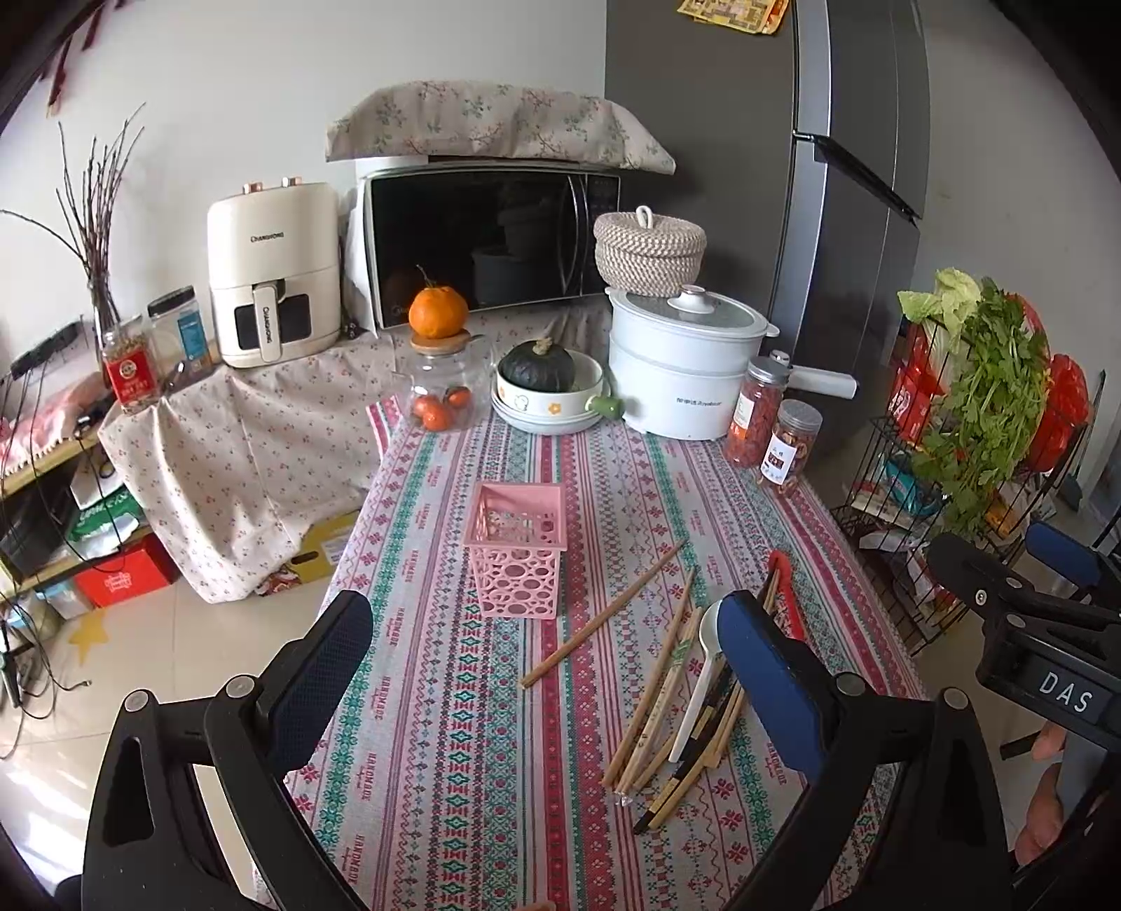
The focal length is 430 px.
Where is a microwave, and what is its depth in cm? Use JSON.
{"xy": [491, 238], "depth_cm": 62.9}
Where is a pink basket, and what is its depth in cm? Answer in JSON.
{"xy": [519, 553], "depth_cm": 32.8}
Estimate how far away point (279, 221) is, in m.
0.47
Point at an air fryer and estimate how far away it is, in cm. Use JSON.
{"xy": [274, 270], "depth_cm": 50.8}
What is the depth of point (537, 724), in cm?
29.3
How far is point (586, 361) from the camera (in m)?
0.64
